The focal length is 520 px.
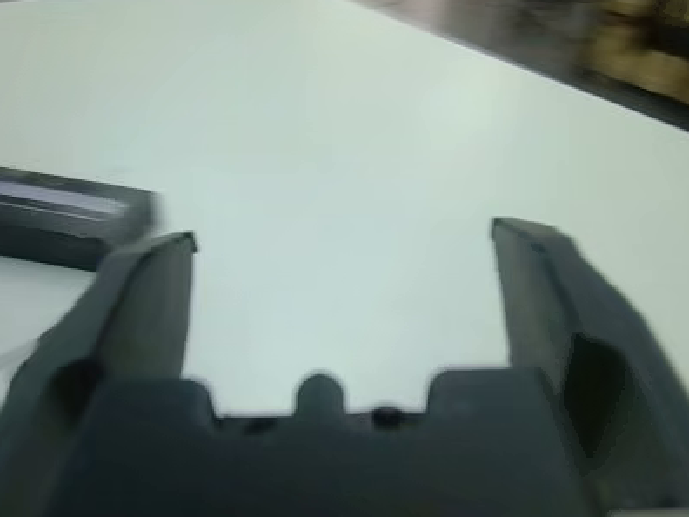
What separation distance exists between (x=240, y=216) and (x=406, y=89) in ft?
1.048

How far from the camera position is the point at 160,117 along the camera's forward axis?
18.48 inches

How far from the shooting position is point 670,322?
1.080 feet

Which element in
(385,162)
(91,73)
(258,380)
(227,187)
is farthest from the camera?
(91,73)

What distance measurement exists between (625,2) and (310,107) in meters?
2.867

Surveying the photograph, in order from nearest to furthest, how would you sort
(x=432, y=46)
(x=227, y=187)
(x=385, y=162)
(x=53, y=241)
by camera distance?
(x=53, y=241)
(x=227, y=187)
(x=385, y=162)
(x=432, y=46)

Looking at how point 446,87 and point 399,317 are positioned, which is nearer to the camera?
point 399,317

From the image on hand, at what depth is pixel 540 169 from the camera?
47.5cm

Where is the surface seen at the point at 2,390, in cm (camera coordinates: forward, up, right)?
(21.3, -5.5, -14.3)

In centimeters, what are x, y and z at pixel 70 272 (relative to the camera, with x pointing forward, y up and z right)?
(30.2, -0.8, -16.2)

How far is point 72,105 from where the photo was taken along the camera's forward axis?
1.538 feet

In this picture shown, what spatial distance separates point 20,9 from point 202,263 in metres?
0.585

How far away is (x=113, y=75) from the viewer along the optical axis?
53.3 cm

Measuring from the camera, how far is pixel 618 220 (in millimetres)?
423

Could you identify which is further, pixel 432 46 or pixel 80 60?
pixel 432 46

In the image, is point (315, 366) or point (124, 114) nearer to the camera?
point (315, 366)

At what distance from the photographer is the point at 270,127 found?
0.480 metres

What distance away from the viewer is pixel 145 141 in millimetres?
430

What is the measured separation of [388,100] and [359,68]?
0.318 feet

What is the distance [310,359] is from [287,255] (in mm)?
88

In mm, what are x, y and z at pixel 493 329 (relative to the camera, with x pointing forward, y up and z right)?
(306, -42, 88)

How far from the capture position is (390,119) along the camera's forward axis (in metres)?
0.526

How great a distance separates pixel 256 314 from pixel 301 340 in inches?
1.27
